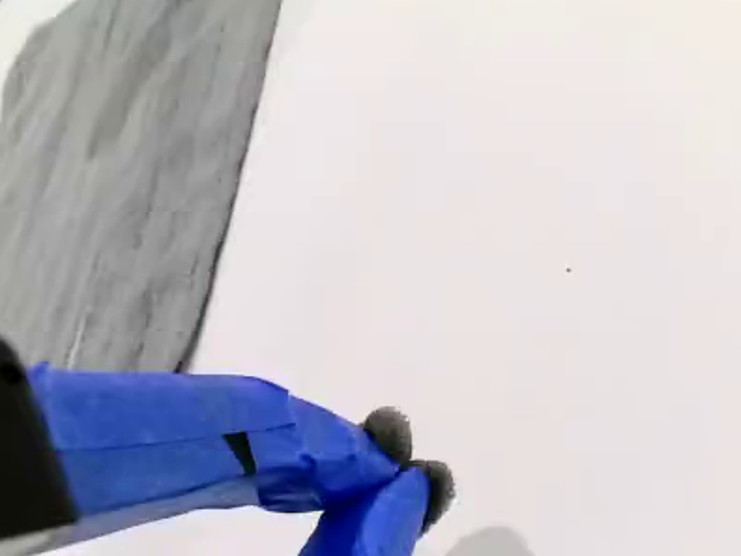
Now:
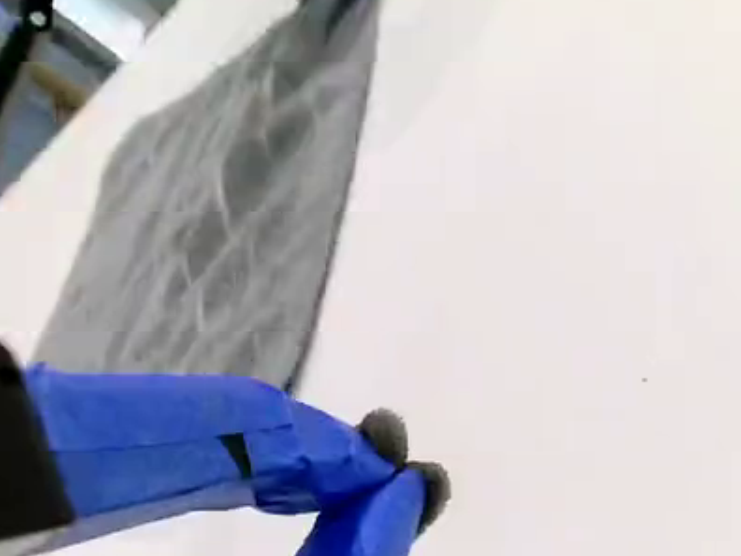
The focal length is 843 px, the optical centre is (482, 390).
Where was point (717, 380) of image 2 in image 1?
[638, 265]
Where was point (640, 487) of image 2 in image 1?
[556, 390]
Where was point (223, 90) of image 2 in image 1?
out of view
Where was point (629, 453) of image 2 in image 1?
[545, 354]
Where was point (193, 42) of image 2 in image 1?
out of view
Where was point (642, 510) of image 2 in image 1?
[558, 414]
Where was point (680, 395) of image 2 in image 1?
[598, 286]
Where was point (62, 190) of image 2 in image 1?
out of view
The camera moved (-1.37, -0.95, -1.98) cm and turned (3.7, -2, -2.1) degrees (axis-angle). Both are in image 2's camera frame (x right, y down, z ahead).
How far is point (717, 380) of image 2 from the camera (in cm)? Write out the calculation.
Match in image 1: (638, 265)
Lens distortion: small
Without the rotation = (638, 265) rotated by (-3.7, 2, 2.1) degrees = (671, 326)
Shift in y = 326 - 380 = -54 px
Pixels from centre = 326 - 390 = -64 px
Depth = (focal length * move down - pixels from centre * move ahead) / shift = (843 * (-0.95) - (-64) * (-1.98)) / (-54) = (-800.85 - 126.72) / (-54) = -927.57 / (-54) = 17.2 cm
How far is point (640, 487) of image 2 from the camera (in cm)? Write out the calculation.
Match in image 1: (556, 390)
Lens distortion: small
Without the rotation = (556, 390) rotated by (-3.7, 2, 2.1) degrees = (585, 448)
Shift in x = 585 - 640 = -55 px
Pixels from centre = 585 - 482 = 103 px
Depth = (focal length * move right - pixels from centre * move ahead) / shift = (843 * (-1.37) - 103 * (-1.98)) / (-55) = (-1154.91 - (-203.94)) / (-55) = -950.97 / (-55) = 17.3 cm
